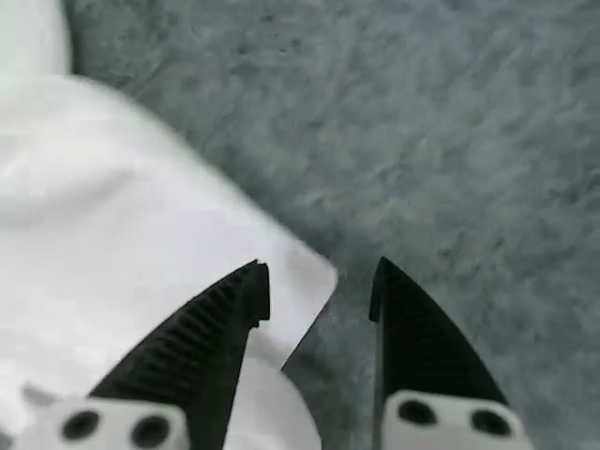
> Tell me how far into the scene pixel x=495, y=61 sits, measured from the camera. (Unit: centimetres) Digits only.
12.2
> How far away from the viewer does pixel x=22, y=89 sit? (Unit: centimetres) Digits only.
12.7
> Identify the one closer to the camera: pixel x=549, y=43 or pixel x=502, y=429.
pixel x=502, y=429
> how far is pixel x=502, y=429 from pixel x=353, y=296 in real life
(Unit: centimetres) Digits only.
8.9
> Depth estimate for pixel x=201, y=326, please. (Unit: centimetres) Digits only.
10.1
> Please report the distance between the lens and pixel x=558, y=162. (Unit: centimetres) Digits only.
13.5
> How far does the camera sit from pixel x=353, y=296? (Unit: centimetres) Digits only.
15.8
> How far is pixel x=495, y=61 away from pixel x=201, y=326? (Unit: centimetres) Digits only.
10.8
